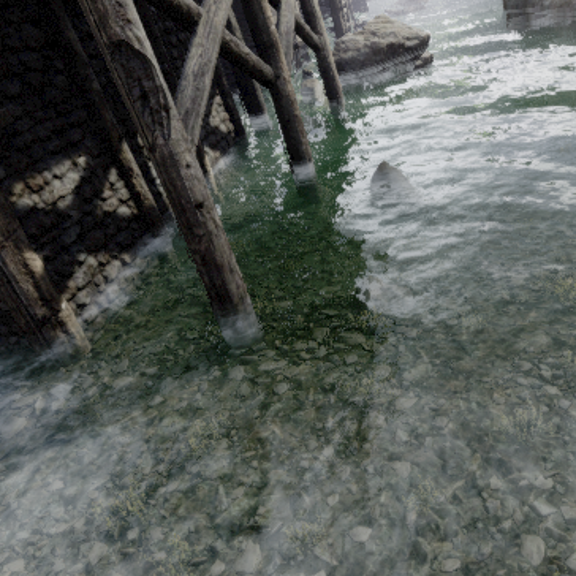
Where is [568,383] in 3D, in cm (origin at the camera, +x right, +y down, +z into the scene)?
(266, 91, 443)

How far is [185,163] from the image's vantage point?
5.37m

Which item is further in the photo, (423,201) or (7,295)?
(423,201)

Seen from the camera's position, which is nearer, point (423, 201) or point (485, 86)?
point (423, 201)

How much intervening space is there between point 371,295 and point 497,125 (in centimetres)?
744

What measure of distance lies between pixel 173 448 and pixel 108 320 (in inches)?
116

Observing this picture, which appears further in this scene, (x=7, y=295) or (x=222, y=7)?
(x=222, y=7)

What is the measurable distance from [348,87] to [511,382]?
47.1 feet

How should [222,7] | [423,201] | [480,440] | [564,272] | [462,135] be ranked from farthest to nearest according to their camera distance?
[462,135]
[423,201]
[222,7]
[564,272]
[480,440]

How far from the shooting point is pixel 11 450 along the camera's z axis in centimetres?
560

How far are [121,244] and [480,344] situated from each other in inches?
212

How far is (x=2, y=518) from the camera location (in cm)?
485

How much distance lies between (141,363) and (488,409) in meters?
4.10

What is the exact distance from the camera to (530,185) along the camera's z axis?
8214 millimetres

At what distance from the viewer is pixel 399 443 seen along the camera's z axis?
4411 millimetres

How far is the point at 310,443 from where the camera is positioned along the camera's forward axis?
467 centimetres

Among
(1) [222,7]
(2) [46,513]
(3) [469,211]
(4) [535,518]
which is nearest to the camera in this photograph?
(4) [535,518]

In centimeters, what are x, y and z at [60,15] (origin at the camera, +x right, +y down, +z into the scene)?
(-297, -367, 740)

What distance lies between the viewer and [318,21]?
12.8m

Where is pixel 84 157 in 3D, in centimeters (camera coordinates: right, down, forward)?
(-273, -179, 751)

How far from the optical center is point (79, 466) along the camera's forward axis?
5184 mm

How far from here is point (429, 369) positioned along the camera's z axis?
5129mm

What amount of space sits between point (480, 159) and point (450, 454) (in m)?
7.47
